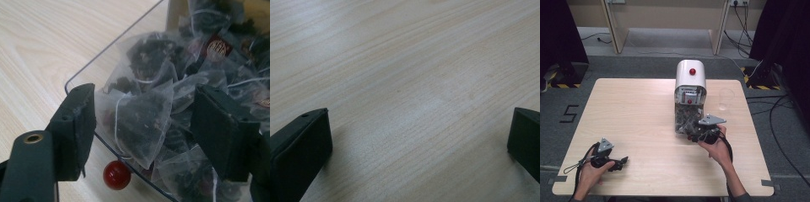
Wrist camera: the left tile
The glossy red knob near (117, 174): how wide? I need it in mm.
17 mm.
